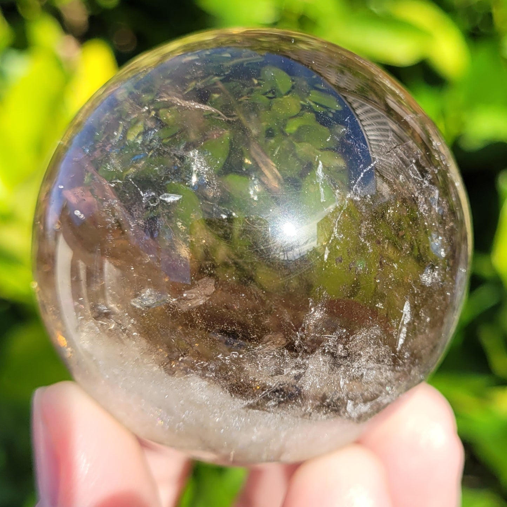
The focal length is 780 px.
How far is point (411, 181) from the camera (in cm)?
11.2
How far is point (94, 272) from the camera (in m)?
0.110
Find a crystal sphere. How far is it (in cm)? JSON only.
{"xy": [250, 246], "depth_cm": 10.4}
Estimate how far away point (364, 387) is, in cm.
11.3
